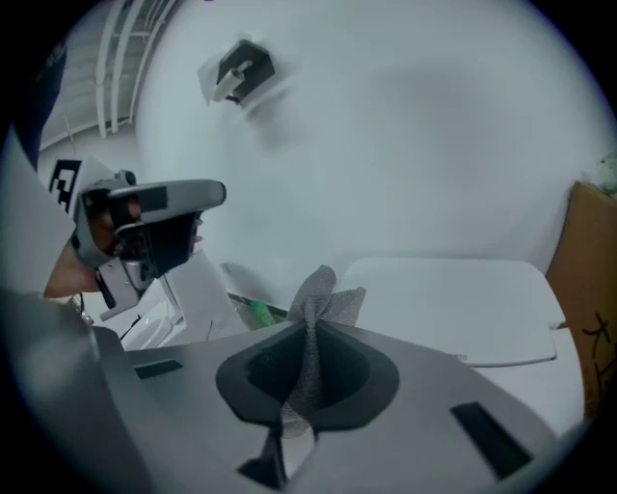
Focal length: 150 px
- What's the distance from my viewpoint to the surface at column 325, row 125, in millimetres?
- 292 mm.
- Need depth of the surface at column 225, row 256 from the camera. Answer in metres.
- 0.868 m.
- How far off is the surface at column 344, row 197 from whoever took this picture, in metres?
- 0.365 m.
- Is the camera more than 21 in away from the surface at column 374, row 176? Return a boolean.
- False
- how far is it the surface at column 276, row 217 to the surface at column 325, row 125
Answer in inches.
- 12.8 in.
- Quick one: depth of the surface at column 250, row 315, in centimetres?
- 96.4 cm.
